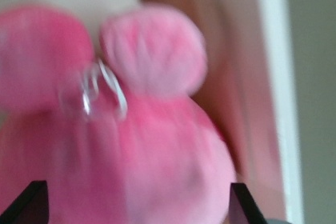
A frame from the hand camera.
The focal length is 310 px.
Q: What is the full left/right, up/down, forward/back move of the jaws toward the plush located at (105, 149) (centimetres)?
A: Left: 2 centimeters, up: 1 centimeter, forward: 2 centimeters.
